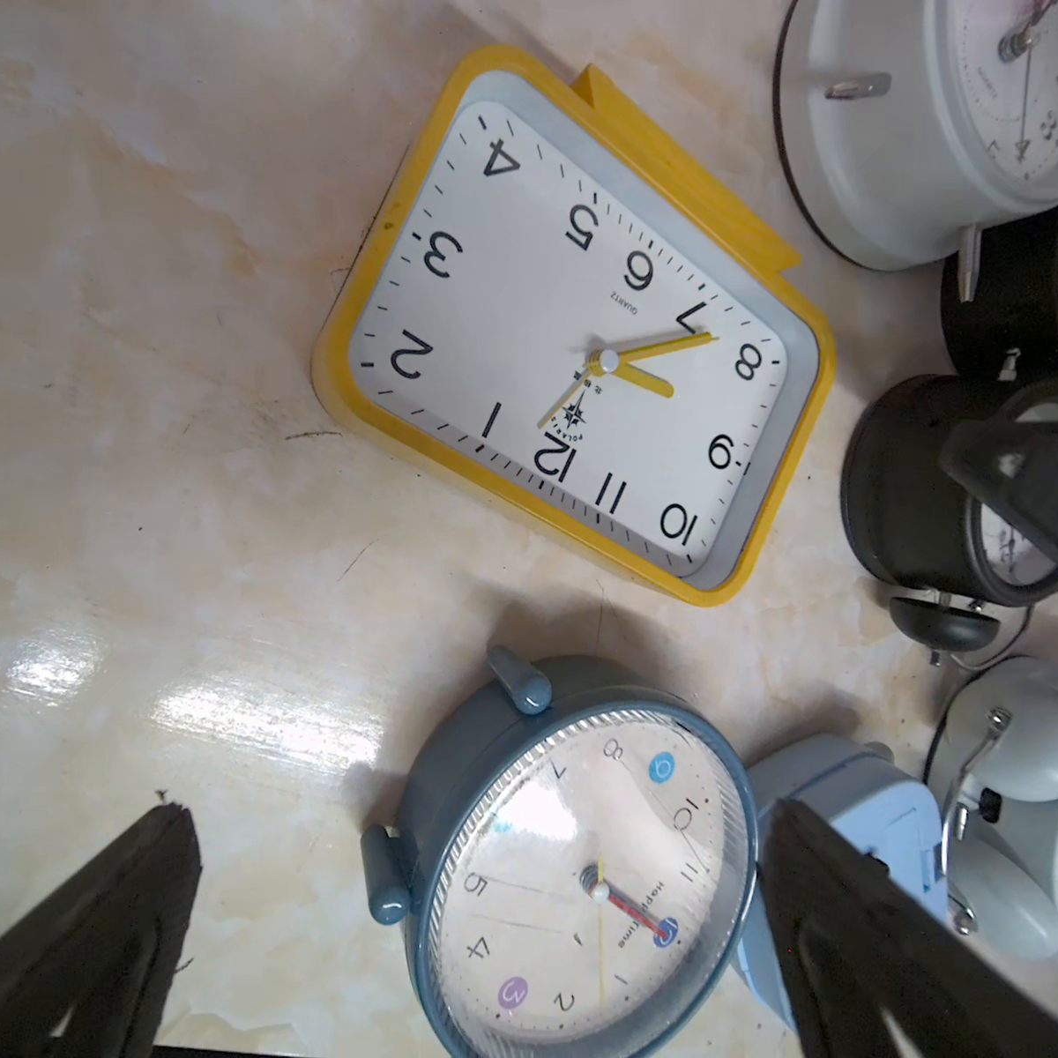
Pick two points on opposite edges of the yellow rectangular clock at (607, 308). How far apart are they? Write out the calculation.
Real size ≈ 11.6 cm
Edge pixels: (502, 507), (688, 156)
Apparent size = √((688 - 502)² + (507 - 156)²) = 397 px
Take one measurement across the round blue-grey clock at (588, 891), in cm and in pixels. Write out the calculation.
Real size ≈ 12.8 cm
Edge pixels: (412, 770), (716, 980)
Apparent size = √((716 - 412)² + (980 - 770)²) = 369 px
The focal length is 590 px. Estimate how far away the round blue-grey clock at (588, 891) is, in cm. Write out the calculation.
Distance = focal length × real size / apparent size = 590 × 12.8 / 369 = 20.5 cm
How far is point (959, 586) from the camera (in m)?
0.226
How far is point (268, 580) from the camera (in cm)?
18.0
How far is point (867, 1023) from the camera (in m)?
0.066
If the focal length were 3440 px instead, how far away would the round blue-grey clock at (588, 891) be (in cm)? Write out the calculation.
Distance = focal length × real size / apparent size = 3440 × 12.8 / 369 = 119.3 cm
